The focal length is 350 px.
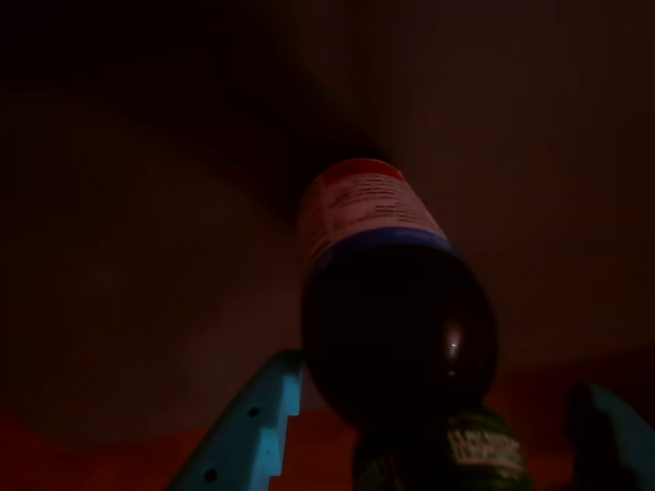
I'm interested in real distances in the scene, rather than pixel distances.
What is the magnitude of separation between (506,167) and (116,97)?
0.513 ft

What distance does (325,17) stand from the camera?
0.12m

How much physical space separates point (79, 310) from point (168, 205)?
0.284 feet

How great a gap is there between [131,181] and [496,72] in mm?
146

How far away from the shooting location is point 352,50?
12.2 centimetres

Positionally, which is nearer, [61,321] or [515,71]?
[515,71]

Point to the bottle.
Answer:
[395,307]

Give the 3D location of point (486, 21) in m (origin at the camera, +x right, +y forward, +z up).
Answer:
(0.062, 0.116, 0.081)

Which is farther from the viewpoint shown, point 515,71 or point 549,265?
point 549,265

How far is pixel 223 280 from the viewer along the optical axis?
0.18m

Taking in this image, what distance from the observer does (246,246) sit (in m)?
0.17

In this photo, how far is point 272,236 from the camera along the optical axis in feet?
0.55

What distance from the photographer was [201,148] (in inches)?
5.58

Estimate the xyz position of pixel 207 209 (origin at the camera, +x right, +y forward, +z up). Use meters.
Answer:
(-0.041, 0.158, 0.026)

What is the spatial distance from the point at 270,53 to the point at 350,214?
63mm

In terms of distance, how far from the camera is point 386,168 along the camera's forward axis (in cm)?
14.0

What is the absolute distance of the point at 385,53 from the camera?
0.12 metres
